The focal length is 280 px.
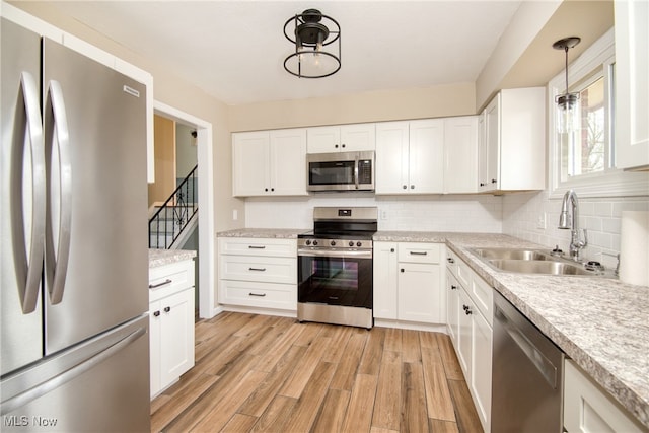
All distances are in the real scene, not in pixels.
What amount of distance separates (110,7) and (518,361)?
290cm

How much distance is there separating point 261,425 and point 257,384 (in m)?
0.38

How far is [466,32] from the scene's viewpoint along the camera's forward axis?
80.1 inches

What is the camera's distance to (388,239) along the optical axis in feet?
9.14

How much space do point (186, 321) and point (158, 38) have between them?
6.96 feet

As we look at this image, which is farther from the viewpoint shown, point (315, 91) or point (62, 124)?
point (315, 91)

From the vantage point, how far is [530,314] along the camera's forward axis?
0.90 metres

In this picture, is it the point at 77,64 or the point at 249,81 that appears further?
the point at 249,81

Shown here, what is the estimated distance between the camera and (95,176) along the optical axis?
42.9 inches

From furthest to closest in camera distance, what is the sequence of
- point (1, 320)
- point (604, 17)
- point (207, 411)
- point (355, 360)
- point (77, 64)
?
1. point (355, 360)
2. point (207, 411)
3. point (604, 17)
4. point (77, 64)
5. point (1, 320)

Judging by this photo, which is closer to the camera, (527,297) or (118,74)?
(527,297)

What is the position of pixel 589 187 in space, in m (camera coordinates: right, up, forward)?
(1.56, 0.17, 1.64)

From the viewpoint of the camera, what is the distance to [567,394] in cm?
74

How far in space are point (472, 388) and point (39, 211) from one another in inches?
87.8

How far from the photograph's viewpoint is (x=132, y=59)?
2.28 metres

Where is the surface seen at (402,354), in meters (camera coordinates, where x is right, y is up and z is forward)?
(0.65, -1.16, 2.36)

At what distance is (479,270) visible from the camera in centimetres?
153

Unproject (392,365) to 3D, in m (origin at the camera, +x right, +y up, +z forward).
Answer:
(0.53, -1.16, 2.19)

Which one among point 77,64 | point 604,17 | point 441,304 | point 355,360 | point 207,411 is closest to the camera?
point 77,64

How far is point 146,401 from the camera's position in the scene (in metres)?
1.36

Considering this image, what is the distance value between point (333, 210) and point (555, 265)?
223 cm

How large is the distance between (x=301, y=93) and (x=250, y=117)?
752 millimetres

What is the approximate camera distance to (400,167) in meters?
3.08
